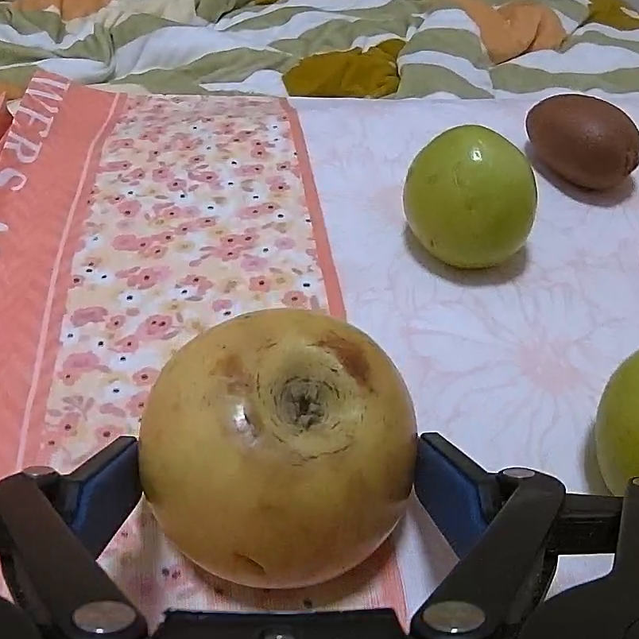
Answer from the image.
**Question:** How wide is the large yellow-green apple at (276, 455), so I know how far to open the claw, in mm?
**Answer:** Maybe 63 mm.

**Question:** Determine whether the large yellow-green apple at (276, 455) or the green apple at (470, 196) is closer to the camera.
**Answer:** Should be the large yellow-green apple.

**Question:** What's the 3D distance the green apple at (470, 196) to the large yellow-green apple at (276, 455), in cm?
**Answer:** My estimate is 13.2 cm.

